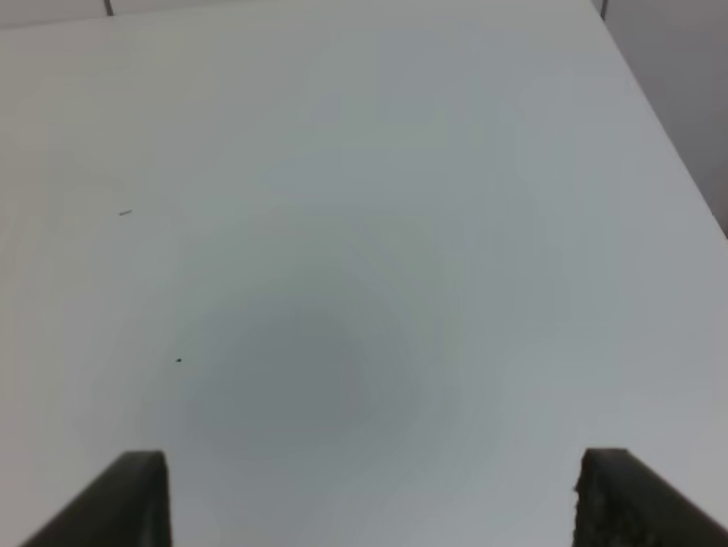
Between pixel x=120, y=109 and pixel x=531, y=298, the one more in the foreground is pixel x=531, y=298.
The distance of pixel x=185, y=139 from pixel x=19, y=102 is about 13.3 cm.
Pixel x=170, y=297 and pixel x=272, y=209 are 8.7 cm apart.
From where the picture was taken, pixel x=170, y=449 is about 42.1 cm away.
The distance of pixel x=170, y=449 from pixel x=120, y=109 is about 28.6 cm.
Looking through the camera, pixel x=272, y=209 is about 53.5 cm away.
